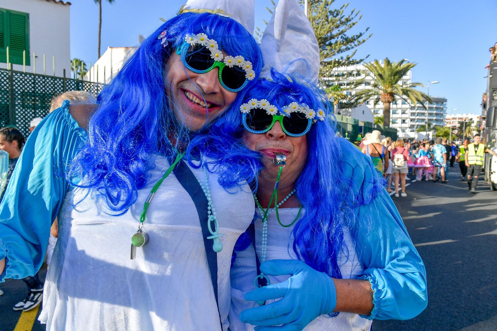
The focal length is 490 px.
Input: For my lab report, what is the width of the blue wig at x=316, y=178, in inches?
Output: 11
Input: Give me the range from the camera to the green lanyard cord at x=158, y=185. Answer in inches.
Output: 29
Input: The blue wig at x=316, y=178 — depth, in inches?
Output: 36
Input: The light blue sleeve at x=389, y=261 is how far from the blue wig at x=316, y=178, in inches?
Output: 8
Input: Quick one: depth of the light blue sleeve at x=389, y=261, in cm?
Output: 86
